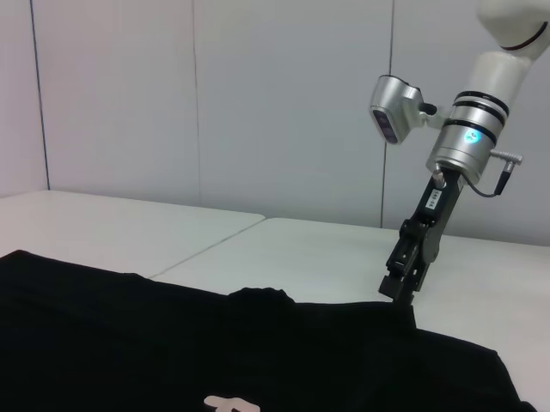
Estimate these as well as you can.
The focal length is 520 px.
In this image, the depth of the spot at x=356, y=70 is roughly 33.1 in.
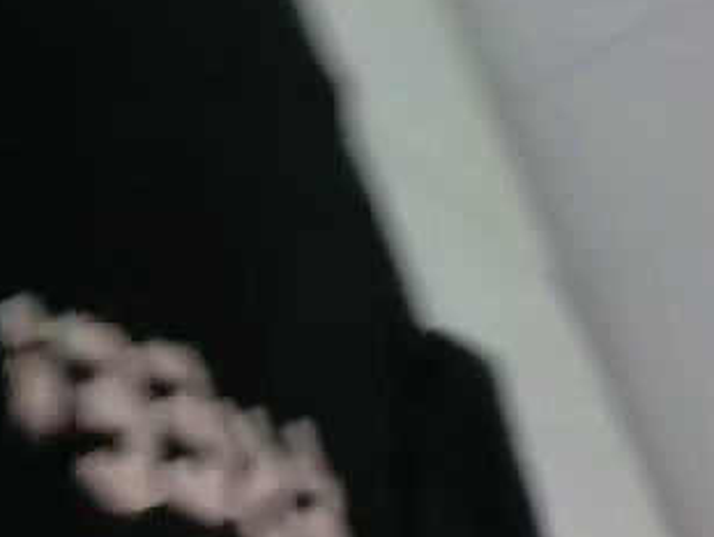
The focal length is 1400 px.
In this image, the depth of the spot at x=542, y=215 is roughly 40.8 in.
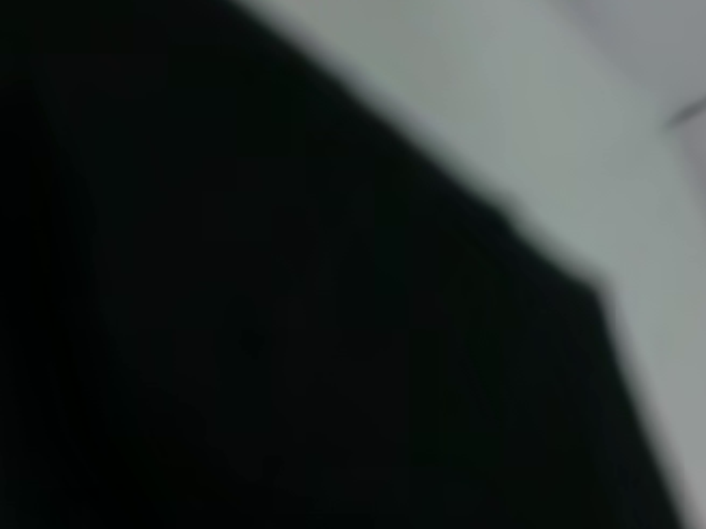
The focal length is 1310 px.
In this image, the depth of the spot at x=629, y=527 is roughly 21.7 in.
